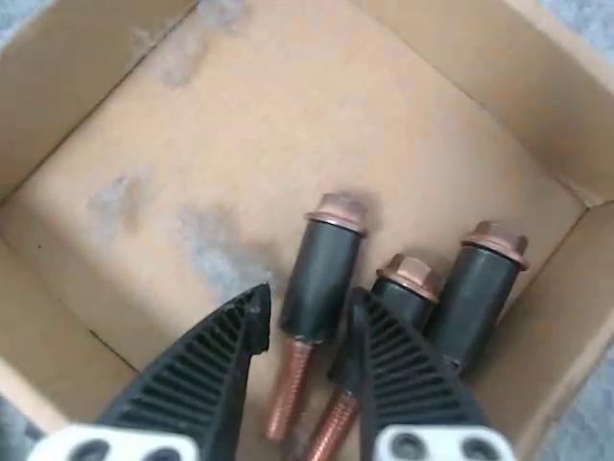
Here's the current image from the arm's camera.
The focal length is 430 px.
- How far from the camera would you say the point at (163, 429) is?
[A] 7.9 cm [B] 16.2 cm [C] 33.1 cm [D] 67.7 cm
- A
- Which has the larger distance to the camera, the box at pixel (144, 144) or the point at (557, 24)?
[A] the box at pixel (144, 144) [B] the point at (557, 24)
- A
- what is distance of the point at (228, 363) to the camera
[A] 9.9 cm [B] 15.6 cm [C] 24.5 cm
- A
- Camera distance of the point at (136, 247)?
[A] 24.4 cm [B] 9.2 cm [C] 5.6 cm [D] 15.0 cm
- D
